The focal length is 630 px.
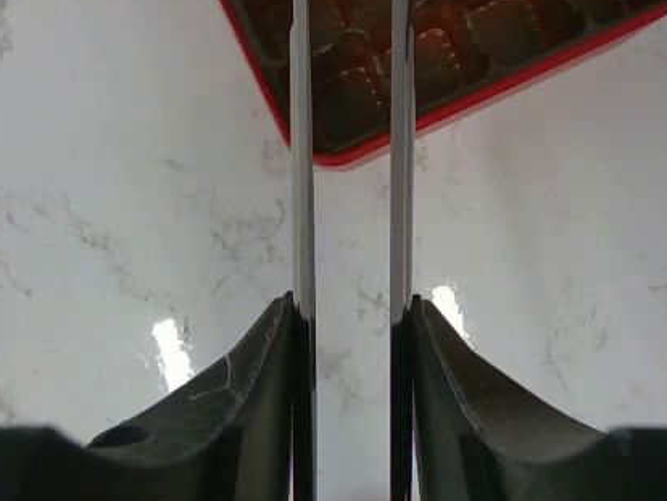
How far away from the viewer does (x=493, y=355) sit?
12.45 inches

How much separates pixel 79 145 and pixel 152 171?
1.57 inches

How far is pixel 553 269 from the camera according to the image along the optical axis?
0.31 m

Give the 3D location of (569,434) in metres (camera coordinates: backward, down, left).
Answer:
(-0.072, 0.021, -0.027)

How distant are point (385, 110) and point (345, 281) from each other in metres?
0.09

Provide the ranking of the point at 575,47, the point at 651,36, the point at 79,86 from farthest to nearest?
the point at 79,86 > the point at 651,36 > the point at 575,47

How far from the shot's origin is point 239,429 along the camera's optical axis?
76 mm

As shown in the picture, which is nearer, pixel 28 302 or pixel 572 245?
pixel 572 245

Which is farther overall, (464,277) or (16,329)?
(16,329)

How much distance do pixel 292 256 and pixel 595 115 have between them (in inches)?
6.53

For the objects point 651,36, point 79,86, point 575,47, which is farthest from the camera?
point 79,86

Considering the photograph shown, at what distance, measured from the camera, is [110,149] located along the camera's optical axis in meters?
0.32

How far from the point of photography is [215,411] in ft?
0.28

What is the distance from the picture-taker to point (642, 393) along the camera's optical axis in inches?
12.27

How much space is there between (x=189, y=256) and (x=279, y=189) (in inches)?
2.28

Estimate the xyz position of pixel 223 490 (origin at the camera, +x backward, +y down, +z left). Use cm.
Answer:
(-6.6, 2.5, 1.1)

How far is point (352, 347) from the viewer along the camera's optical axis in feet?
1.06

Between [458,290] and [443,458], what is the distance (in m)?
0.23

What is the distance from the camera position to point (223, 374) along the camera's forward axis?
0.10 meters

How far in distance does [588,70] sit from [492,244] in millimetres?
98

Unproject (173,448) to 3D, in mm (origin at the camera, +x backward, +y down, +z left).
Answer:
(-68, 21, 17)

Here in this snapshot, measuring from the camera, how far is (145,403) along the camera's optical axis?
33.4cm

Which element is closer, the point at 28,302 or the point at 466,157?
the point at 466,157
